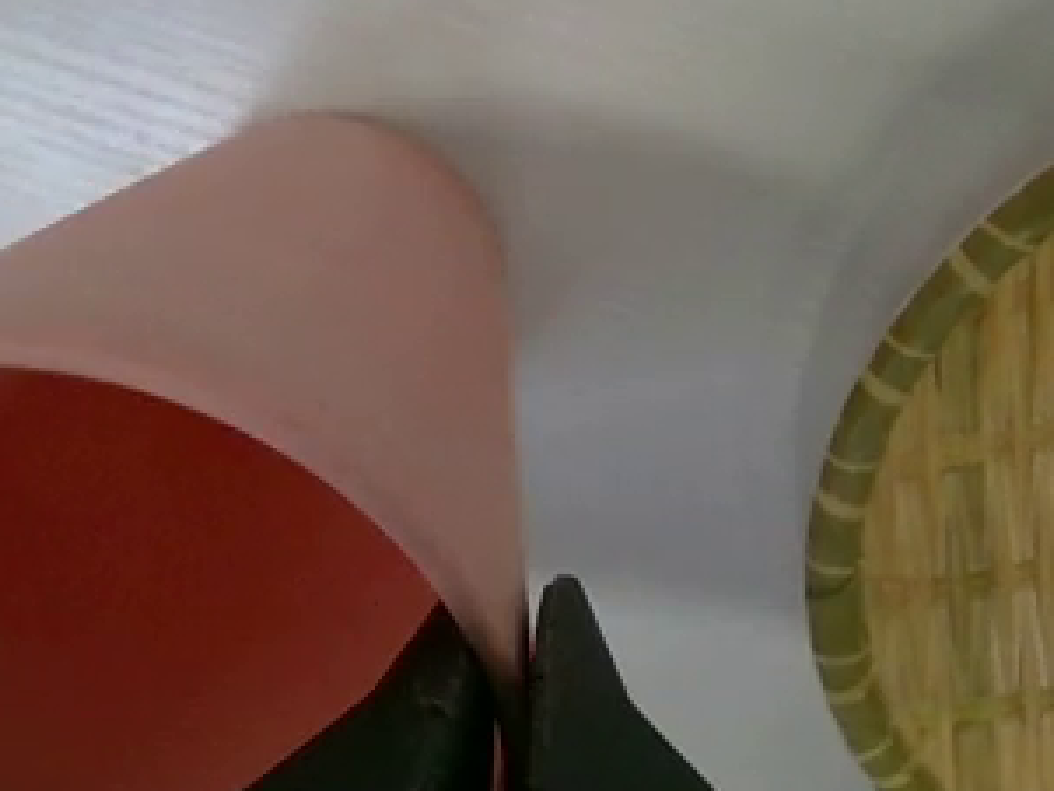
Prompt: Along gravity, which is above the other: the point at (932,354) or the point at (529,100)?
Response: the point at (932,354)

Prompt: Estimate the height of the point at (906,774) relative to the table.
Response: about 0.9 inches

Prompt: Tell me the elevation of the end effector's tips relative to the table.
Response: about 3.7 inches

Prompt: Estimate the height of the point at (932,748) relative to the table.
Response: about 0.7 inches

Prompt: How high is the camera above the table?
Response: about 8.4 inches

